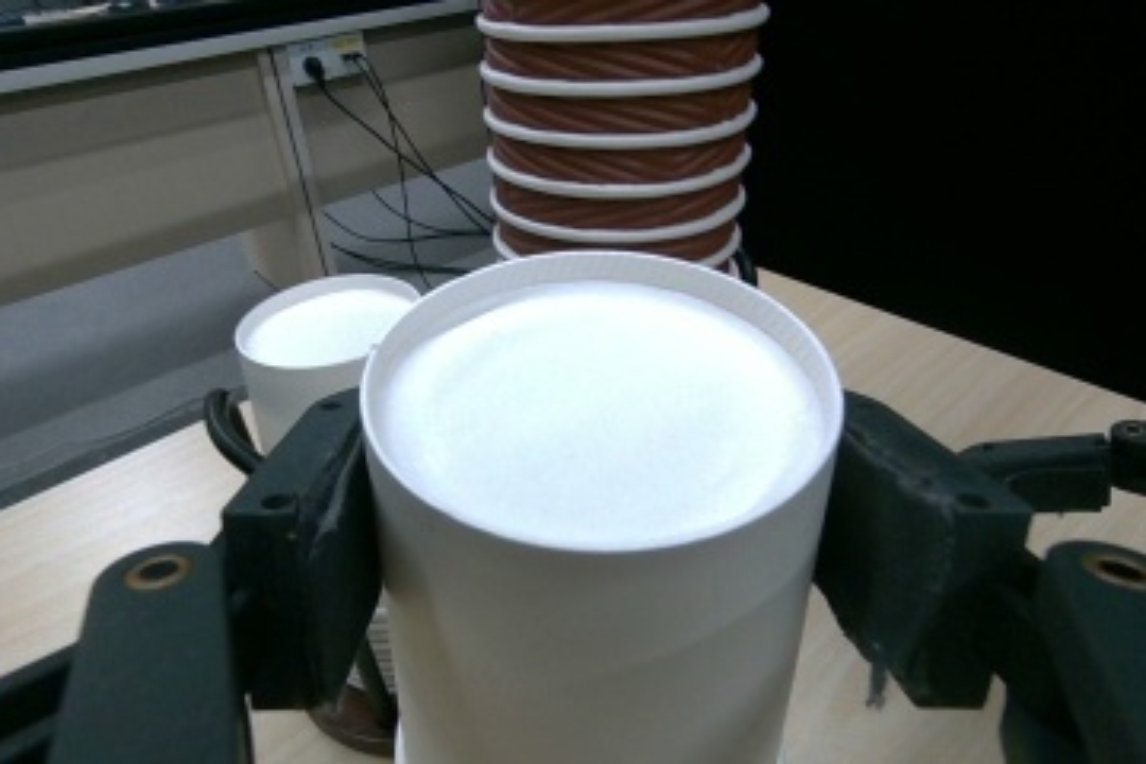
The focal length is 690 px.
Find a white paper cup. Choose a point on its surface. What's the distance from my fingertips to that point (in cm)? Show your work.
Where the fingertips would meet: at (593, 428), depth ≈ 11.4 cm
White paper cup: at (603, 396), depth ≈ 8.7 cm
Ahead = object depth − fingertip depth = 8.7 − 11.4 = -2.7 cm
Right of the fingertips ≈ -0.1 cm
Down from the fingertips ≈ -0.6 cm
Straight-line distance = √(ahead² + right² + down²) = √((-2.7)² + (-0.1)² + (-0.6)²) = 2.8 cm
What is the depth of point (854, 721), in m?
0.242
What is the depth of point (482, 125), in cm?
175.2
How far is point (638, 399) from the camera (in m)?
0.087
